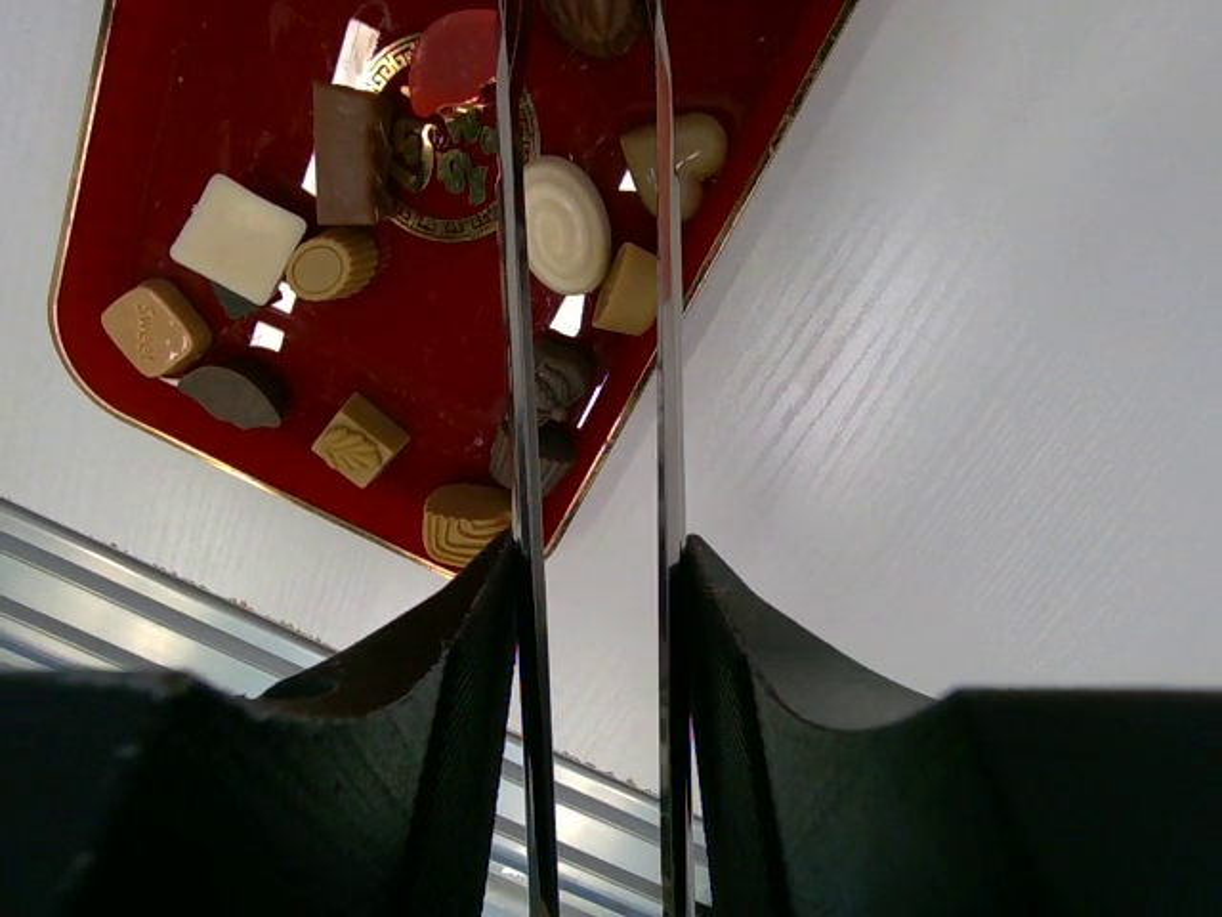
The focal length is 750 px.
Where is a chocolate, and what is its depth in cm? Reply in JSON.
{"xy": [350, 115], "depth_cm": 19.1}
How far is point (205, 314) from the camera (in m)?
0.234
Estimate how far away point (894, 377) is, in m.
0.227
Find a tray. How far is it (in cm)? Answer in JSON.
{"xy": [201, 85], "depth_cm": 20.7}
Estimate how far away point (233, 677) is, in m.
0.294
